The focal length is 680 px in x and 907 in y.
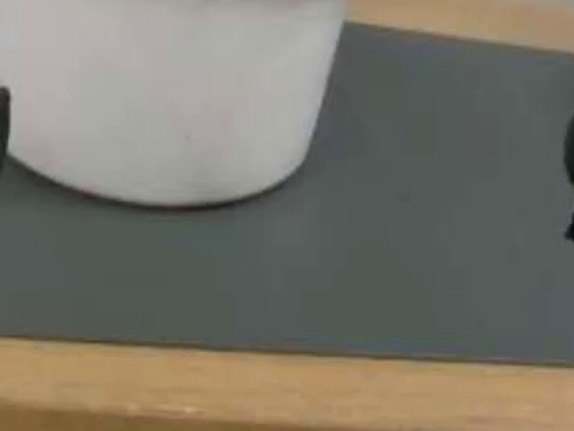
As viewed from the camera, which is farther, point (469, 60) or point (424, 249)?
point (469, 60)

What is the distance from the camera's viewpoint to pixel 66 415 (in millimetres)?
248

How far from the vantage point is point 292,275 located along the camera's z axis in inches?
12.66

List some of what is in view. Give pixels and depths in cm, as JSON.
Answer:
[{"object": "bowl", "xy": [149, 34], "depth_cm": 28.0}]

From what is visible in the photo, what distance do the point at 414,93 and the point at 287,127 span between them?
0.211 metres

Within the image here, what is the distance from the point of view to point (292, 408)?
0.270 meters

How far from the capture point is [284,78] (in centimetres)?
32.7

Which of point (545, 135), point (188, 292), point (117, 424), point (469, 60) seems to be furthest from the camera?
point (469, 60)

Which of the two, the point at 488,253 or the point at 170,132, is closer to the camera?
the point at 170,132

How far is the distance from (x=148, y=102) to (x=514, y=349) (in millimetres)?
185

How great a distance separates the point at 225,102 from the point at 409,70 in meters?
0.292

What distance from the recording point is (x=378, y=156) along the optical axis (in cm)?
43.1

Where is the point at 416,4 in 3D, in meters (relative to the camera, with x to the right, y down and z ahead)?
(0.143, -0.177, 0.744)

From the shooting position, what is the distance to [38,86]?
0.299 meters

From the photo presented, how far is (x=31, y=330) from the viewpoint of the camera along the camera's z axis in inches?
10.27

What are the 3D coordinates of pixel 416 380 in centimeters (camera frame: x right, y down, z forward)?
(5.4, 5.1, 29.2)

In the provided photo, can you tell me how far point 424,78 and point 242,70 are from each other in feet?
0.938

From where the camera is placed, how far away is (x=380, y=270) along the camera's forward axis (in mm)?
338
